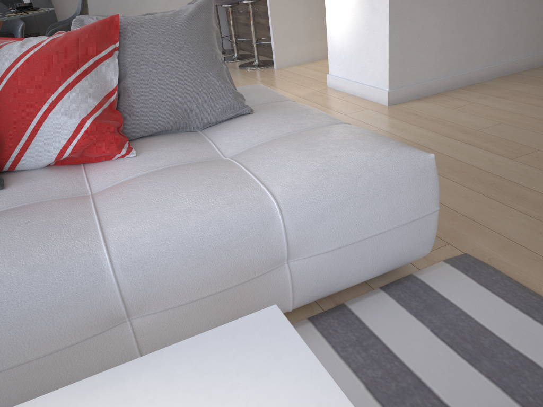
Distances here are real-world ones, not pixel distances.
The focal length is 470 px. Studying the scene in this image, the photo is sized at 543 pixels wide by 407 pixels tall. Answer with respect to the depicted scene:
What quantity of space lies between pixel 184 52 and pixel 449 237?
3.69 ft

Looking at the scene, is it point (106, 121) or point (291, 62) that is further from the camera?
point (291, 62)

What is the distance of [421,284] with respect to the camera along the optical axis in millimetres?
1427

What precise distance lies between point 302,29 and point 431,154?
3.58 m

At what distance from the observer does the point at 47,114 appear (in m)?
1.41

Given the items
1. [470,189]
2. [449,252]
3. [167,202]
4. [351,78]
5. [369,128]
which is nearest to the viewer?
[167,202]

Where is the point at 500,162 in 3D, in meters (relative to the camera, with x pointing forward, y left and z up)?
(2.16, -1.05, 0.19)

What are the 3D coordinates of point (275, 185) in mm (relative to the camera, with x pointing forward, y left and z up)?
(1219, -10, 47)

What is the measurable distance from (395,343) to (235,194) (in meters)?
0.57

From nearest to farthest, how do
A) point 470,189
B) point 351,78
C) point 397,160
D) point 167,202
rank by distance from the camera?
point 167,202
point 397,160
point 470,189
point 351,78

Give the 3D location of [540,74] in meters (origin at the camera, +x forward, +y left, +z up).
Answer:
(3.37, -1.93, 0.93)

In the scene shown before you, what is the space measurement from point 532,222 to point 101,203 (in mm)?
1454

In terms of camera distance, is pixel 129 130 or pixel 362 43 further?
pixel 362 43

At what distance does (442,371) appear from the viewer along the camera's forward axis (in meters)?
1.13

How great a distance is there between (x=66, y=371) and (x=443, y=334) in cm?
93

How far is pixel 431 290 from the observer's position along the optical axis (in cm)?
140

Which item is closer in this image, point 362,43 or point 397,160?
point 397,160

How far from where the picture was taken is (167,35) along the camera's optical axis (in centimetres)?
160

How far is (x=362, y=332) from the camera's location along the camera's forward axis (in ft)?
4.19

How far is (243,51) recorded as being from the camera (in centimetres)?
573

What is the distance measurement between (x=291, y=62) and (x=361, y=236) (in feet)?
12.0

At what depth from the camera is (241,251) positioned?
114cm

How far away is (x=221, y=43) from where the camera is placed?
1763 mm
